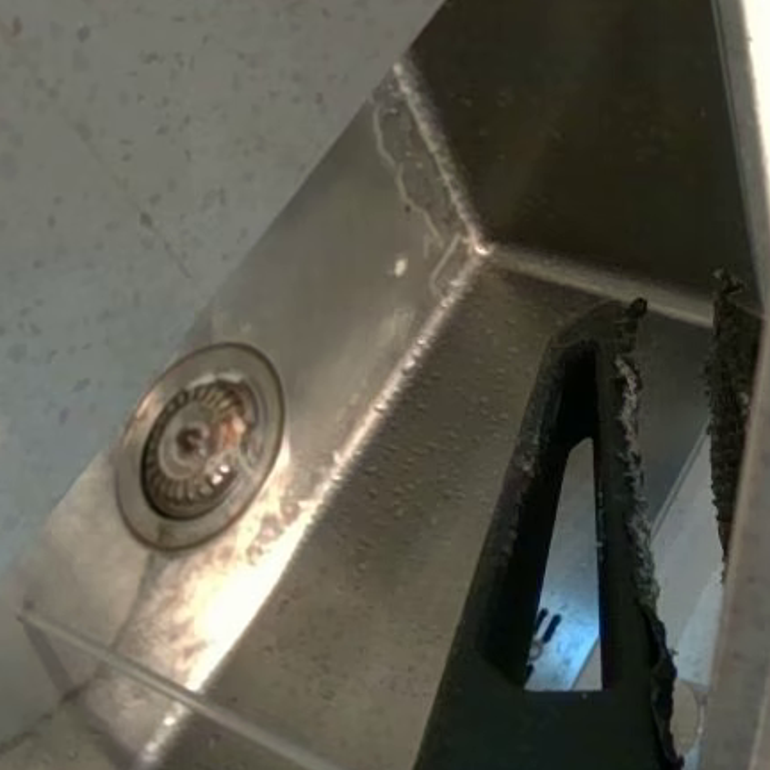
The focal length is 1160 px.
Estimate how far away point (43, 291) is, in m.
0.238
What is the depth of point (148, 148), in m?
0.250
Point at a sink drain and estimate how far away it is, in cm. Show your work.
Pixel: (196, 451)
Edge pixels: (151, 542), (249, 347)
Size in the image = √((249 − 151)² + (542 − 347)²) = 218 px
Real size ≈ 11.5 cm
Depth = focal length × real size / size in the image = 1160 × 11.5 / 218 = 61.2 cm
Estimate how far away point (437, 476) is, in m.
0.714
